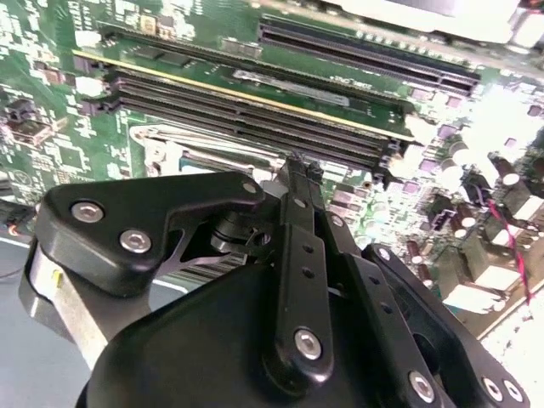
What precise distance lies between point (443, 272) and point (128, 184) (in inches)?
6.96

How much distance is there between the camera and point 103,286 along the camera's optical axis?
0.226 ft

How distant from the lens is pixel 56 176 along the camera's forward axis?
21.4 cm

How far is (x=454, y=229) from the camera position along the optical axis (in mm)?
174

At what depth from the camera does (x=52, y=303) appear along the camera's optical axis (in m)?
0.08

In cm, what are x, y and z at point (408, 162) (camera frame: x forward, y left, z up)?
(15.0, -6.2, 1.8)

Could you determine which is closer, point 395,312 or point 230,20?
point 395,312

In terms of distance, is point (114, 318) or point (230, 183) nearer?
point (114, 318)

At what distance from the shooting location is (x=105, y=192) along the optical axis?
8.0 cm

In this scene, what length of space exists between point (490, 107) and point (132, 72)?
16.2 centimetres

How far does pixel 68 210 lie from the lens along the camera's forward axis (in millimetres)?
70

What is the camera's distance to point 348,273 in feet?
0.31

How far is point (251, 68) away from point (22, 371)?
21.4 cm

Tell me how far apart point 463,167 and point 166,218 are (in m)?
0.14

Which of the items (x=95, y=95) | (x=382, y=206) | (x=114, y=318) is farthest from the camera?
(x=382, y=206)

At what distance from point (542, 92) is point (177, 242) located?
155mm

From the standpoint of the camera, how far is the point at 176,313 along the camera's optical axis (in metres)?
0.07

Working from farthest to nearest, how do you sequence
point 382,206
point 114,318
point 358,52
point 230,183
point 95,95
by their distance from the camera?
point 382,206
point 95,95
point 358,52
point 230,183
point 114,318

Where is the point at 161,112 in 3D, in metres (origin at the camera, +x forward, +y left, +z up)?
(0.170, 0.055, 0.045)

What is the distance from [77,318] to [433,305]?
94 millimetres

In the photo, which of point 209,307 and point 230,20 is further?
point 230,20

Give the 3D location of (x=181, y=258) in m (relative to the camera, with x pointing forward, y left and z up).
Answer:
(0.098, 0.026, -0.016)

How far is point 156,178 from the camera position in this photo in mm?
93
